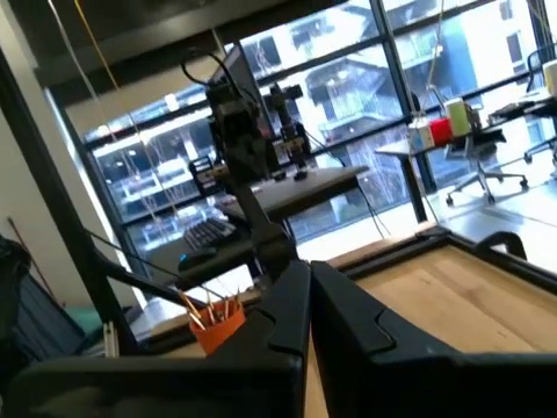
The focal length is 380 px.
Seen from the camera, of the spot at pixel (332, 38) and the spot at pixel (253, 150) the further one is the spot at pixel (332, 38).
The distance between the camera and the spot at pixel (151, 150) comes out to 3.73 m.
The 3D distance between the spot at pixel (371, 51) and the spot at pixel (373, 88) comes to 0.36 m.
The distance between the lens and the spot at pixel (373, 88) is 3.85 m.
The depth of the spot at pixel (63, 91) is 3.45 m.
The distance between the lens and the spot at pixel (448, 74) is 3.80 m.
The spot at pixel (371, 51) lies at roughly 3.77 m from the camera.
